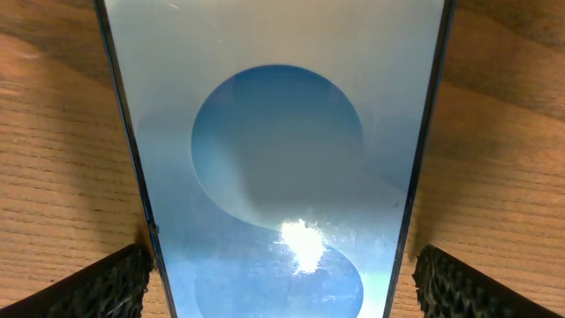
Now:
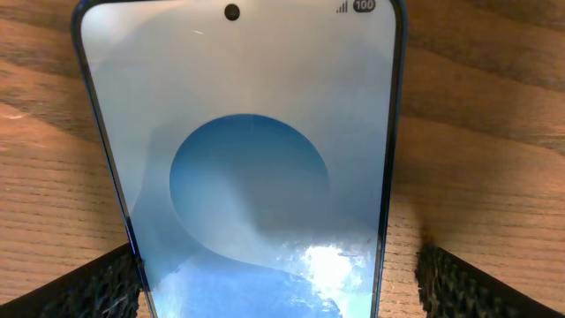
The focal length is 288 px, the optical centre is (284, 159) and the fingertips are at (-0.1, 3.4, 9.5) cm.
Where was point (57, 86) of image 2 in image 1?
[86, 23]
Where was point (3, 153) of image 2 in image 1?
[13, 98]
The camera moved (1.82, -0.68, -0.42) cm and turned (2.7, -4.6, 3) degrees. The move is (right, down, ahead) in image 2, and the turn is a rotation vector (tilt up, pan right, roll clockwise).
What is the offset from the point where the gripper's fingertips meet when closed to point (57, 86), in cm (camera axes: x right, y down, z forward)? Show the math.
Same point in image 1: (86, 23)
Lens distortion: small
Without the rotation = (86, 23) rotated by (-2.7, 4.6, -3) degrees = (116, 55)
Disparity in x = 116 - 57 = 59 px
Pixels from centre = 116 - 284 = -168 px
Depth = (focal length * move right - pixels from centre * move ahead) / disparity = (288 * 1.82 - (-168) * (-0.42)) / 59 = (524.16 - 70.56) / 59 = 453.6 / 59 = 7.7 cm
Right of the camera = (x - centre x) * depth / focal length = (57 - 284) * 7.7 / 288 = -6.1 cm
Down from the camera = (y - centre y) * depth / focal length = (86 - 159) * 7.7 / 288 = -2.0 cm
Offset = (right, down, depth) - fingertips = (-6.1, -2.0, 7.7) - (-0.1, 3.4, 9.5) = (-6.0, -5.4, -1.8) cm
If I closed now, would that point be between the fingertips? no
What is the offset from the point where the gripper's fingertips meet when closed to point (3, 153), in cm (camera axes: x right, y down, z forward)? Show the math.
Same point in image 1: (13, 98)
Lens distortion: small
Without the rotation = (13, 98) rotated by (-2.7, 4.6, -3) degrees = (53, 128)
Disparity in x = 53 - 3 = 50 px
Pixels from centre = 53 - 284 = -231 px
Depth = (focal length * move right - pixels from centre * move ahead) / disparity = (288 * 1.82 - (-231) * (-0.42)) / 50 = (524.16 - 97.02) / 50 = 427.14 / 50 = 8.5 cm
Right of the camera ~ -8.5 cm
Down from the camera ~ -0.2 cm
Offset = (right, down, depth) - fingertips = (-8.5, -0.2, 8.5) - (-0.1, 3.4, 9.5) = (-8.4, -3.6, -1.0) cm
If I closed now, would that point be between the fingertips? no
